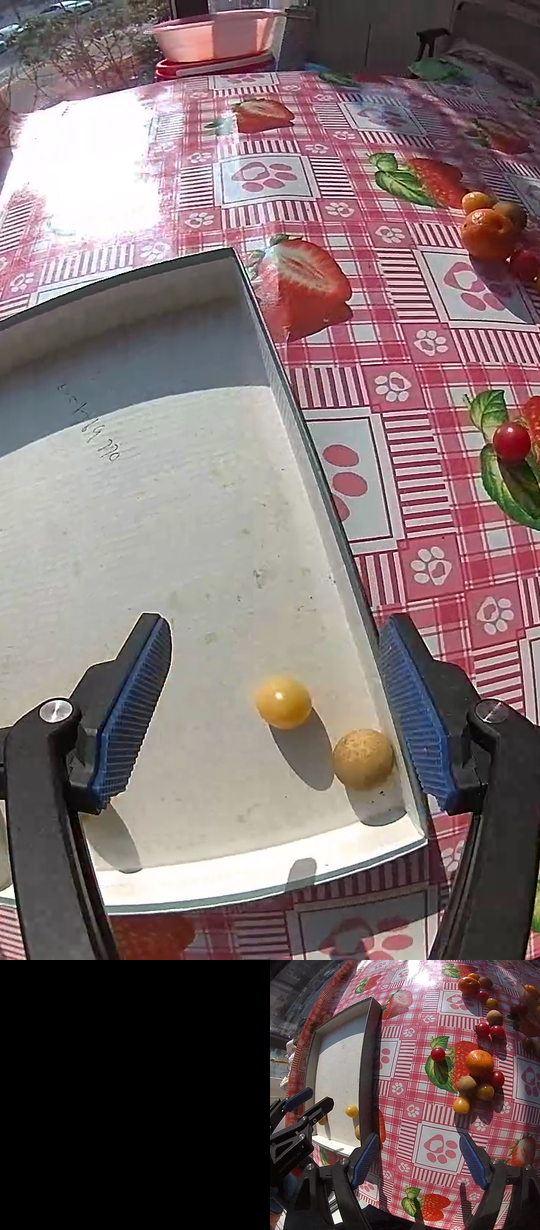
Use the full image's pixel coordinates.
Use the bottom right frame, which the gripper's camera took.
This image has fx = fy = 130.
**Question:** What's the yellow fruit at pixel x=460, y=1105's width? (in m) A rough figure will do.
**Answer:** 0.02

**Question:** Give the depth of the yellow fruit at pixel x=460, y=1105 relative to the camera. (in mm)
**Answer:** 149

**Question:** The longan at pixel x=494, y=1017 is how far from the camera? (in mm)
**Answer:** 131

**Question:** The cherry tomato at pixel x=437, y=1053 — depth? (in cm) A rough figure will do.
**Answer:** 16

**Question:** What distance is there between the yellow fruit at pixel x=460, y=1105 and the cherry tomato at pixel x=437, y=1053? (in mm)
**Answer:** 72

